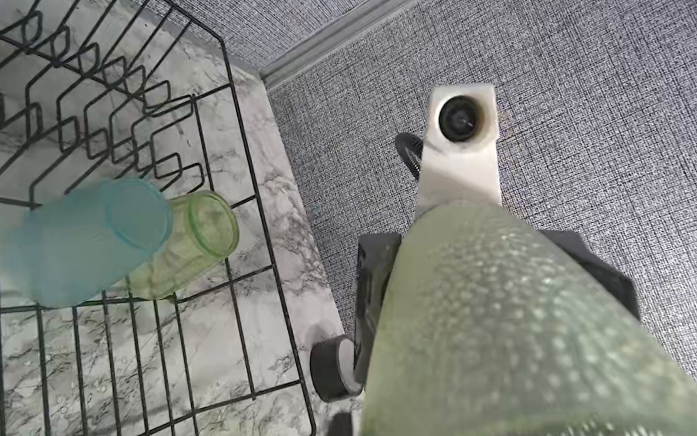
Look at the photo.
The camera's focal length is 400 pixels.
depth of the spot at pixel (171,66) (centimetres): 58
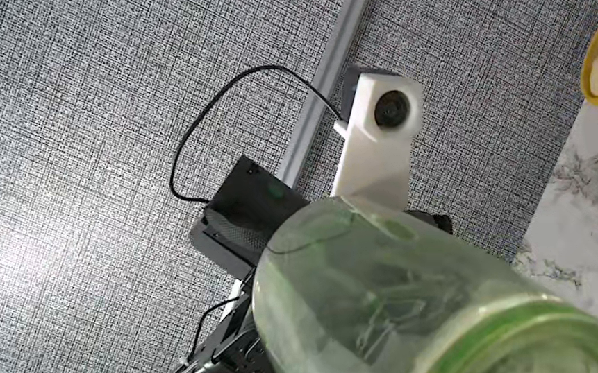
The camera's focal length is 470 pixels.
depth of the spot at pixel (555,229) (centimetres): 61
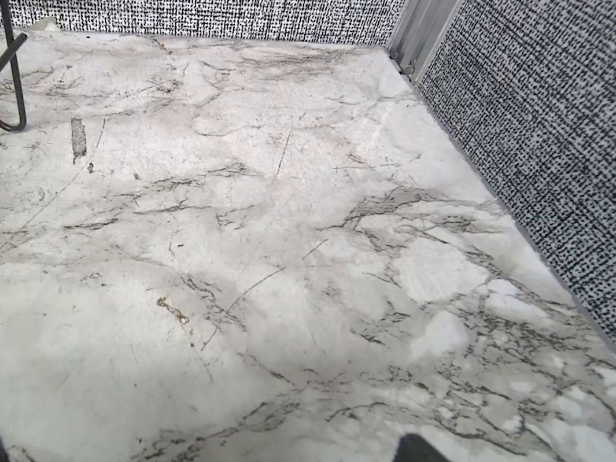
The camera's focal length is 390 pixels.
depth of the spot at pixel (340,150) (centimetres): 31
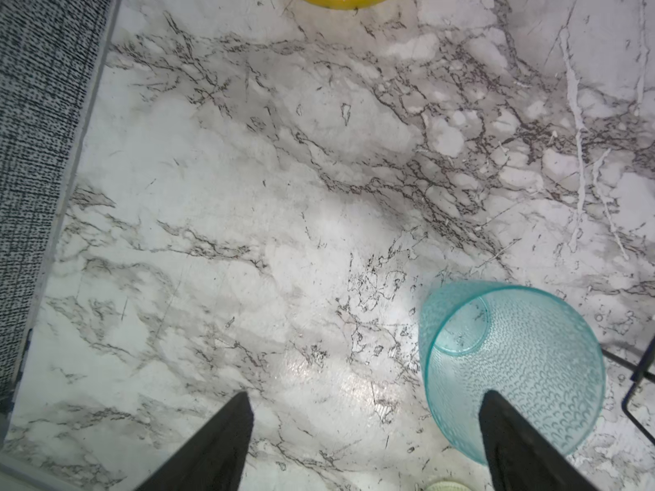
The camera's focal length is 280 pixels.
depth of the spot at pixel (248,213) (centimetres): 24
